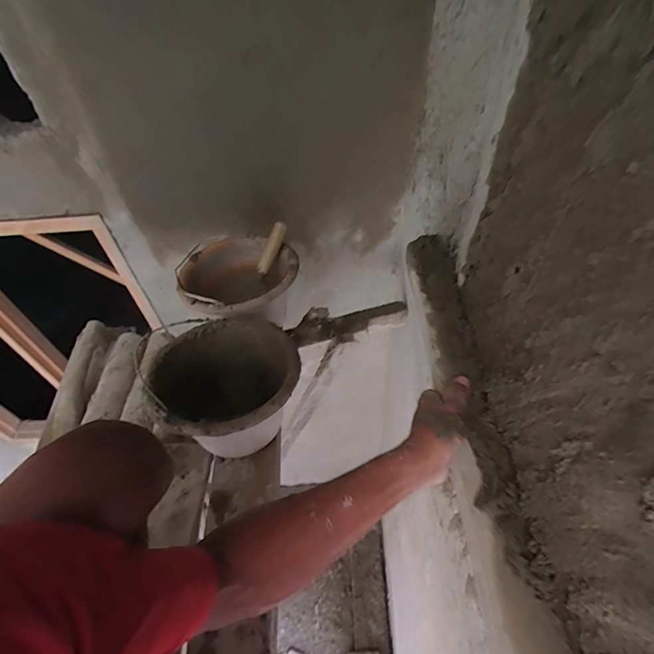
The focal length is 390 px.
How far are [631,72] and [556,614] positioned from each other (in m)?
0.387

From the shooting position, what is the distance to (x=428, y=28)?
0.725 m

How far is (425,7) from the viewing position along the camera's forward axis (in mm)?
708

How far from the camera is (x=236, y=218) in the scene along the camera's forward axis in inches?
49.82

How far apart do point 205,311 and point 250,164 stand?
0.552 m

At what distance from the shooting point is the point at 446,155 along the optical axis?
67.9 cm

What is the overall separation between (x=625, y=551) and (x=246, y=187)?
46.28 inches

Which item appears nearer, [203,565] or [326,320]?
[203,565]

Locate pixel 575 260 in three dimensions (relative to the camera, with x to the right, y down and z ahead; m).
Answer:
(0.174, -0.047, 0.274)

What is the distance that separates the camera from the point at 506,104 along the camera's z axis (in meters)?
0.384

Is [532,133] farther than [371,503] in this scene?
No

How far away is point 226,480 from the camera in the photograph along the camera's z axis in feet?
2.235

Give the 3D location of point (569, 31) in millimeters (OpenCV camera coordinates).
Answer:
(169, -206, 272)

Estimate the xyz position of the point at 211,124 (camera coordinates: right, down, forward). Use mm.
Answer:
(-255, -448, 863)

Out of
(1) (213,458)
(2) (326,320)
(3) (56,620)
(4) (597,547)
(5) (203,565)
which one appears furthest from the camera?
(2) (326,320)

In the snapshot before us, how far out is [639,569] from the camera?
9.00 inches

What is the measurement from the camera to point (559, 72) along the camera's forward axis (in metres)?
0.280

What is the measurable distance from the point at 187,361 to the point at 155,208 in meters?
0.663

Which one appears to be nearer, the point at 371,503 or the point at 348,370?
the point at 371,503

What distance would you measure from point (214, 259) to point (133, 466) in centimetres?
67.9

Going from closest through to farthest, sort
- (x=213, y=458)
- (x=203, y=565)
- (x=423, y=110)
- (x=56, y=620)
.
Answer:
(x=56, y=620), (x=203, y=565), (x=213, y=458), (x=423, y=110)

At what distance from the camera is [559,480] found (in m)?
0.303

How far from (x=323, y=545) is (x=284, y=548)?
0.037 m
